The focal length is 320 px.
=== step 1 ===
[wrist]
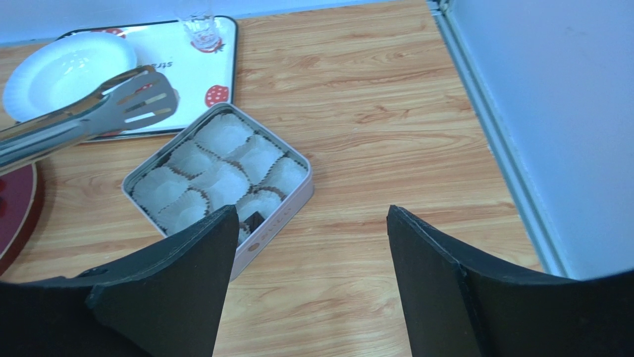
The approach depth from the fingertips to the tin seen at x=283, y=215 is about 13.4 cm.
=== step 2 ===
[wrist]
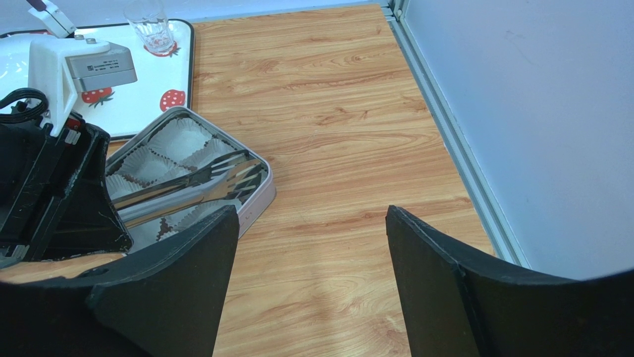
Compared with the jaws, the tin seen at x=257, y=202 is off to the left.
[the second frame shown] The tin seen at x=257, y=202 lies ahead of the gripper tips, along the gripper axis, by 14.3 cm.
